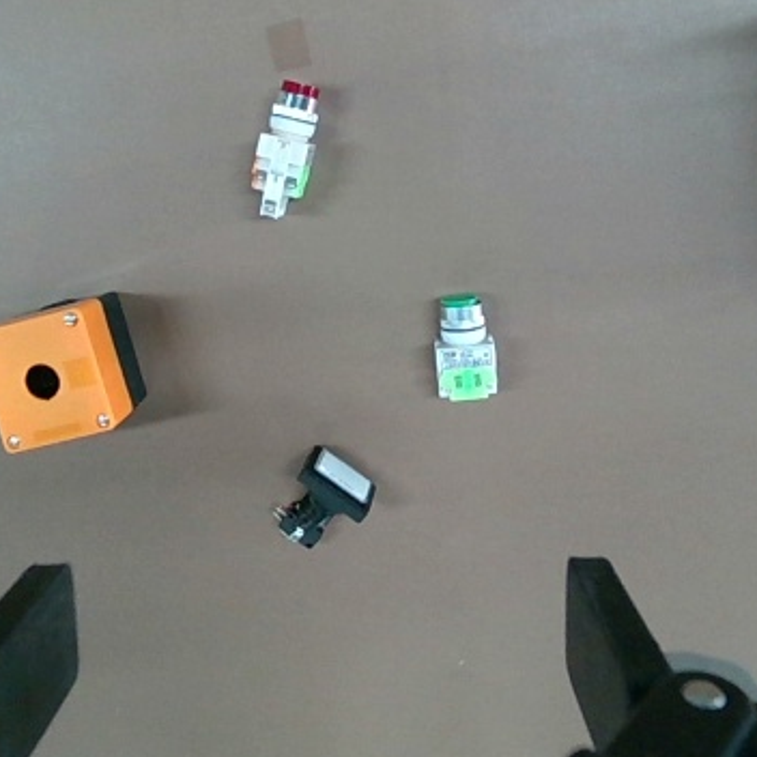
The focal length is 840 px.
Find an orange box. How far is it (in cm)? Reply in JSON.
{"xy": [59, 368], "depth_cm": 49.0}
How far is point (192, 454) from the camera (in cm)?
56.6
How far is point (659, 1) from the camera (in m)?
0.513
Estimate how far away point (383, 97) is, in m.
0.527
